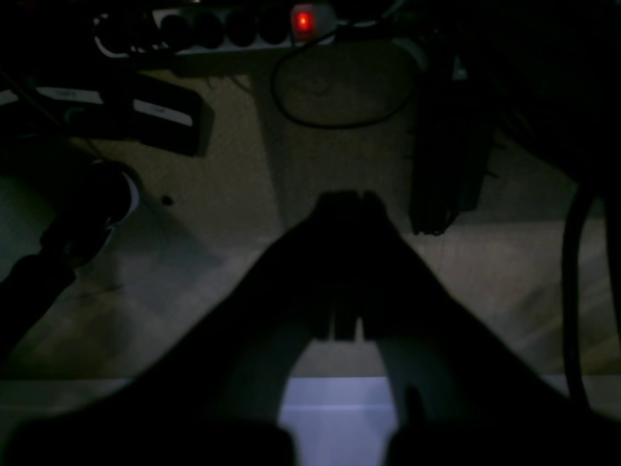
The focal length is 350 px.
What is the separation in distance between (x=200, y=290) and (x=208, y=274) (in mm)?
72

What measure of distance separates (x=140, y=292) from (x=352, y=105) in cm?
72.6

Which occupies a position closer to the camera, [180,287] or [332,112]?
[332,112]

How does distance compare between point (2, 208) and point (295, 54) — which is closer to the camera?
point (295, 54)

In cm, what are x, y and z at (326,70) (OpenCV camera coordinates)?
(2.6, -25.3, 55.1)

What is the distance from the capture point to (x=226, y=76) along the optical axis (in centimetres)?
57.6

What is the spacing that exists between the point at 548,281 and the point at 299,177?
2.104 feet

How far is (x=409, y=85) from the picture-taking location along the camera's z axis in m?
0.544

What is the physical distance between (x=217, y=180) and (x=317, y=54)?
0.997ft

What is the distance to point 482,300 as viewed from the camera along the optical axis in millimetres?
847

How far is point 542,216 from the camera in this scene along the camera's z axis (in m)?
0.692

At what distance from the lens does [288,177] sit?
26.66 inches

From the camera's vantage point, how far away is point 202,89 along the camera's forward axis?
59.4cm

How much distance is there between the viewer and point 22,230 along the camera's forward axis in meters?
0.850

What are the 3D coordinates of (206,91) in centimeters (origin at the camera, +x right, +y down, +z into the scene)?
(-17.0, -23.2, 59.5)

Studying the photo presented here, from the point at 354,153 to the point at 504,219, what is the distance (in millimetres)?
353

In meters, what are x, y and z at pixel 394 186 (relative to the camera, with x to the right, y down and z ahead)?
(0.160, -0.089, 0.656)

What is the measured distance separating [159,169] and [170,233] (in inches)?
6.20

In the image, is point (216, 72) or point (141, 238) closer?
point (216, 72)

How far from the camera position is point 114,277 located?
3.022ft

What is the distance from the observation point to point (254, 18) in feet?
1.273
